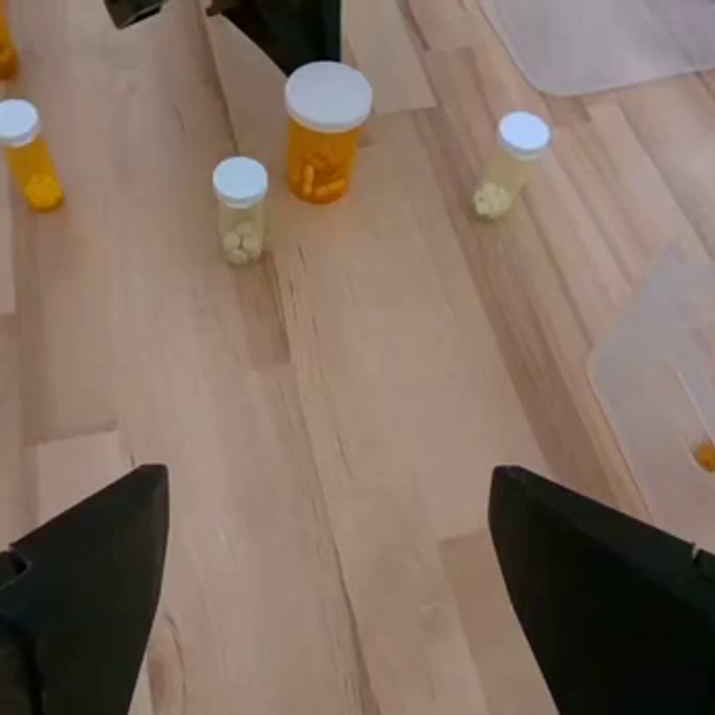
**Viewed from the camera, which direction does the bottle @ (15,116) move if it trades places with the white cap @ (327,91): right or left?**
right

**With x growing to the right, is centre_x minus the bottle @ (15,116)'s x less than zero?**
no

